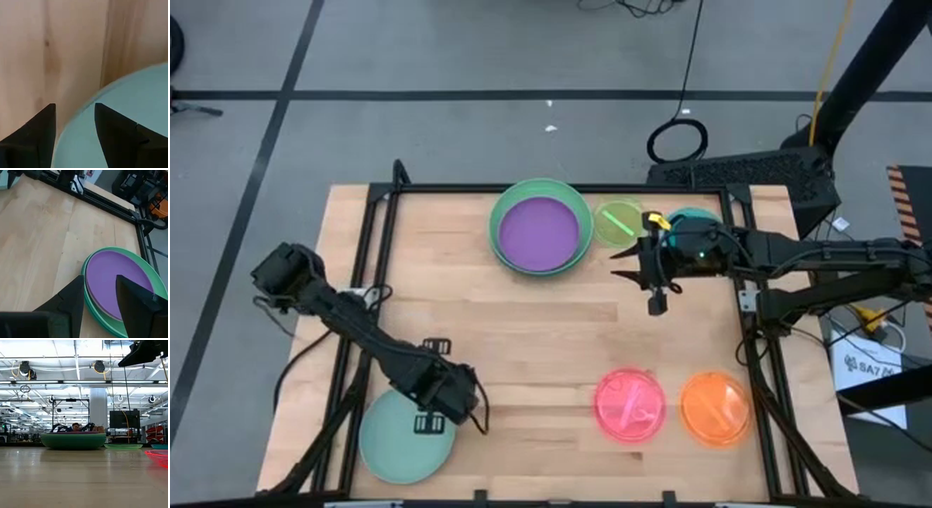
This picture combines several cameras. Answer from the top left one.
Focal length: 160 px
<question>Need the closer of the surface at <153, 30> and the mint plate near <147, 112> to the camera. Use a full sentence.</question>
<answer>Checking the surface at <153, 30> against the mint plate near <147, 112>, the one with less depth is the surface at <153, 30>.</answer>
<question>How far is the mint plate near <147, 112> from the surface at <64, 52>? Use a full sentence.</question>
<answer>Going straight from the mint plate near <147, 112> to the surface at <64, 52> covers 93 mm.</answer>
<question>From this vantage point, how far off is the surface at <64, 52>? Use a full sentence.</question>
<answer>From the lens, the surface at <64, 52> is about 128 mm away.</answer>
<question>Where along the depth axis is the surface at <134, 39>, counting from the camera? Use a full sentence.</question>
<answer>The distance between the lens and the surface at <134, 39> is 131 mm.</answer>
